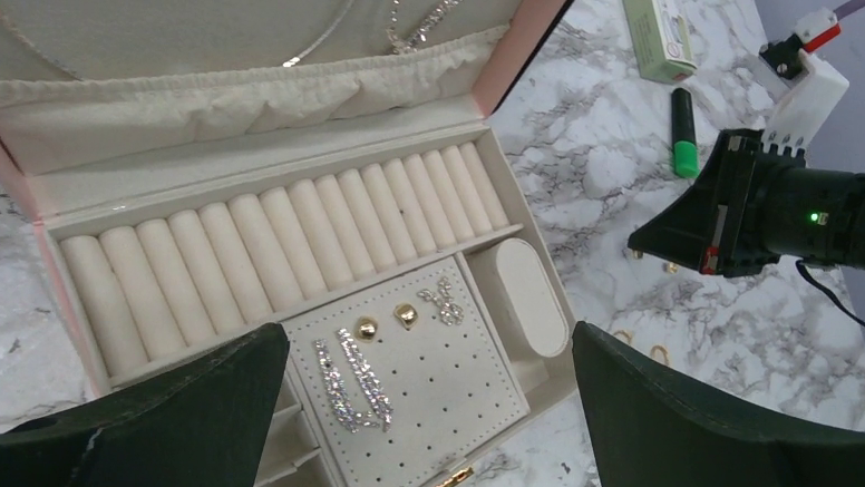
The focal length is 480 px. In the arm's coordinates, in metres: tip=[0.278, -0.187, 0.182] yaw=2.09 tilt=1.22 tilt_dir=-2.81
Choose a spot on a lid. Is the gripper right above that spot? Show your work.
Lid: at (70, 125)
Where the gripper would land: (347, 364)
Gap right in the picture: about -0.112 m
Gap up in the picture: about 0.070 m
Picture right, in the arm's axes = (cos(yaw), sin(yaw)) = (cos(2.09), sin(2.09)) = (-0.496, 0.868)
Picture up, in the arm's axes = (-sin(yaw), cos(yaw)) = (-0.868, -0.496)
Move = gap right * picture right + gap up * picture up = -0.112 * (-0.496, 0.868) + 0.070 * (-0.868, -0.496) = (-0.005, -0.132) m
New position = tip + move = (0.278, -0.187) + (-0.005, -0.132) = (0.273, -0.319) m
Length of the move = sqrt((-0.005)^2 + (-0.132)^2) = 0.132 m
Lined up (within 0.02 m)? 0.132 >= 0.02, so no
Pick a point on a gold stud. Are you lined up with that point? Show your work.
Gold stud: at (406, 314)
Where the gripper would land: (347, 364)
Gap right in the picture: about 0.029 m
Gap up in the picture: about 0.026 m
Picture right, in the arm's axes = (cos(yaw), sin(yaw)) = (cos(2.09), sin(2.09)) = (-0.496, 0.868)
Picture up, in the arm's axes = (-sin(yaw), cos(yaw)) = (-0.868, -0.496)
Move = gap right * picture right + gap up * picture up = 0.029 * (-0.496, 0.868) + 0.026 * (-0.868, -0.496) = (-0.037, 0.012) m
New position = tip + move = (0.278, -0.187) + (-0.037, 0.012) = (0.241, -0.175) m
Length of the move = sqrt((-0.037)^2 + 0.012^2) = 0.039 m
Lined up (within 0.02 m)? 0.039 >= 0.02, so no
